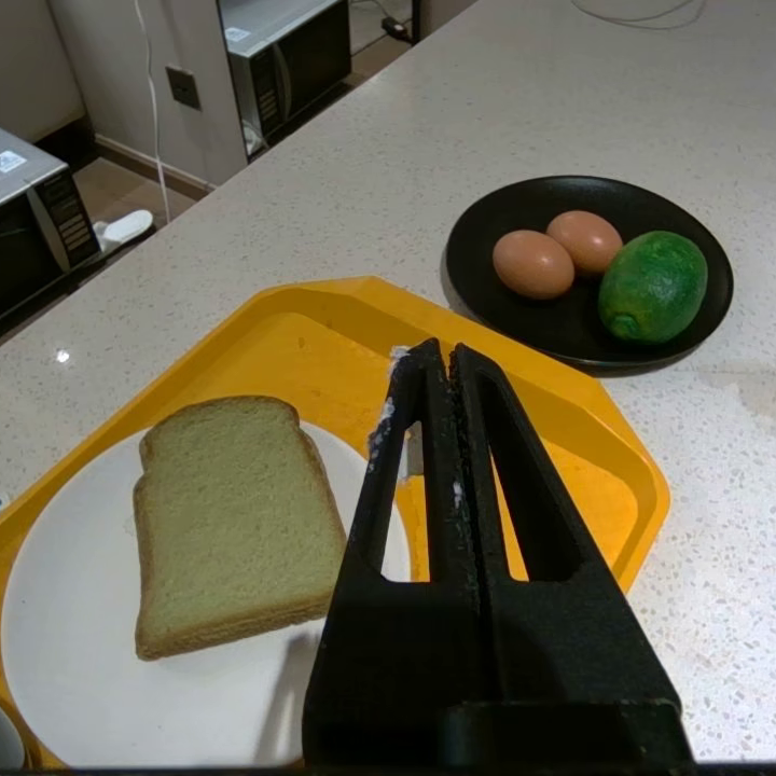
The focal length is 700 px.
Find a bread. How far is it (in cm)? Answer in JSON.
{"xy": [238, 526], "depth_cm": 35.4}
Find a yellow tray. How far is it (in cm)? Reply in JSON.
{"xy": [301, 346], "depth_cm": 46.5}
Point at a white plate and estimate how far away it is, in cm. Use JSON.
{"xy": [201, 707], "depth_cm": 31.4}
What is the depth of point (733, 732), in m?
0.319
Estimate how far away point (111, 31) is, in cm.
165.5
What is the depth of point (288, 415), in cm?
38.6
